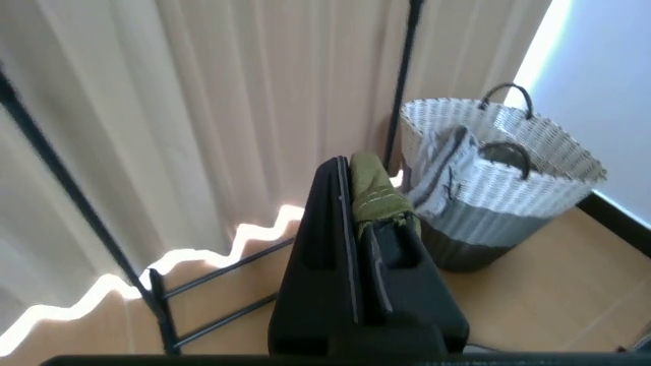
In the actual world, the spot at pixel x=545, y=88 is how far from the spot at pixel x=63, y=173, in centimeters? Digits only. 158.0
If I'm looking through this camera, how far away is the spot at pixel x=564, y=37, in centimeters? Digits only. 120.7
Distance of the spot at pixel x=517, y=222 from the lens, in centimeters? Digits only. 91.1
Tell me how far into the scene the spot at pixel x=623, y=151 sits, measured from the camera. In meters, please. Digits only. 1.159
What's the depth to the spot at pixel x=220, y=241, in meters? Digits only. 1.058
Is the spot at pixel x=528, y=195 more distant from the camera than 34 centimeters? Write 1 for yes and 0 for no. 1
